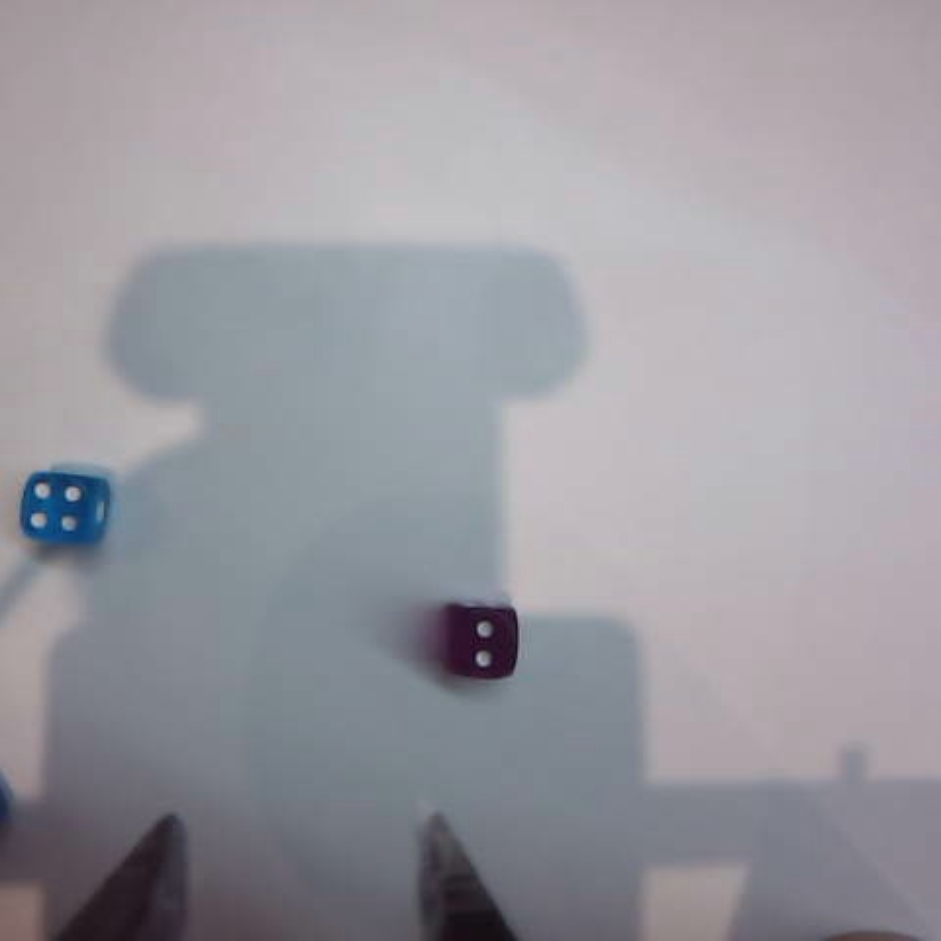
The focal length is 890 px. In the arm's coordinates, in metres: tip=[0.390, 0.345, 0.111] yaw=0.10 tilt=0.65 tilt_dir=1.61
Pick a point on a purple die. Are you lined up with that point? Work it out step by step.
Purple die: at (479, 640)
Where the gripper would land if it went straight down: (326, 713)
Error right in the picture ≈ 0.025 m
Error up in the picture ≈ 0.014 m
Picture right, in the arm's axes = (cos(yaw), sin(yaw)) = (cos(0.10), sin(0.10)) = (0.995, 0.100)
Picture up, in the arm's axes = (-sin(yaw), cos(yaw)) = (-0.100, 0.995)
Move = error right * picture right + error up * picture up = 0.025 * (0.995, 0.100) + 0.014 * (-0.100, 0.995) = (0.023, 0.016) m
New position = tip + move = (0.390, 0.345) + (0.023, 0.016) = (0.413, 0.361) m
Length of the move = sqrt(0.023^2 + 0.016^2) = 0.028 m
Lined up (within 0.02 m)? 0.028 >= 0.02, so no
